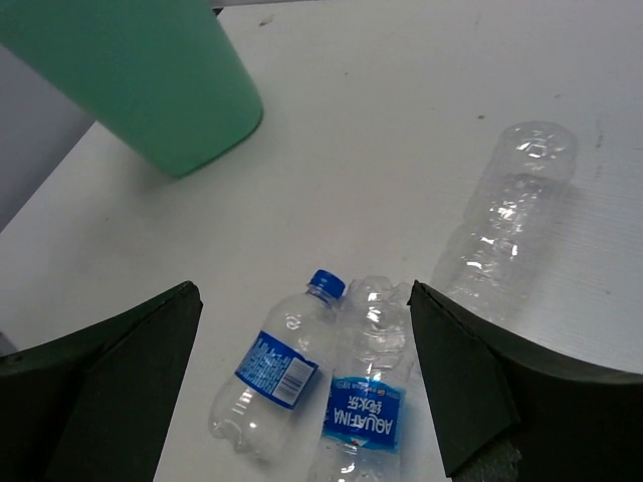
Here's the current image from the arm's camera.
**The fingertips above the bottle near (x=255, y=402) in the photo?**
yes

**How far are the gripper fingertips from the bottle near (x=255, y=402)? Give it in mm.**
about 193 mm

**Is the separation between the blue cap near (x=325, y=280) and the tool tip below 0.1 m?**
no

